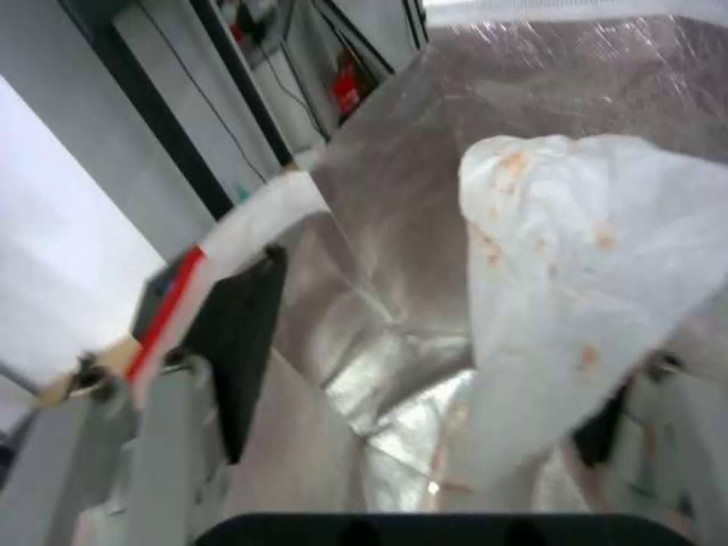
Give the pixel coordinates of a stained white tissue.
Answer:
(576, 289)

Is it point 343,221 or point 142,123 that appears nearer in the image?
point 343,221

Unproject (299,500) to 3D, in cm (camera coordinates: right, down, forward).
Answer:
(-6.1, 15.8, 34.0)

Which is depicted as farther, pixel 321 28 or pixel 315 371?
pixel 321 28

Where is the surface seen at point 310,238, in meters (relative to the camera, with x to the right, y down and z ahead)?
(-0.043, -0.019, 0.284)

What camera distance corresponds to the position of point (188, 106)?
1.035m

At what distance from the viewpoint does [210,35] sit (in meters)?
1.169

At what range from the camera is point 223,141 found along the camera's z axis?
45.26 inches

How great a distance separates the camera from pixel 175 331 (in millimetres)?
231

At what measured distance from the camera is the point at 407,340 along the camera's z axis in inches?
15.21

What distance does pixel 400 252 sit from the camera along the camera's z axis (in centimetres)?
32.1

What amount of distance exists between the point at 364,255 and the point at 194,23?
1185 mm

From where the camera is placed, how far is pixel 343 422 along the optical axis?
0.411 metres

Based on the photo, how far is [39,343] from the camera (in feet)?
2.942

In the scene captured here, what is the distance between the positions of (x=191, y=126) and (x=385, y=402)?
892mm

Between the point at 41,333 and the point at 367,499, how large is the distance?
0.919m

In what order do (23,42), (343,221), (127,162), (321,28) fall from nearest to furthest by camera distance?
(343,221) < (23,42) < (127,162) < (321,28)

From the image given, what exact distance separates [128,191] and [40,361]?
0.468 m
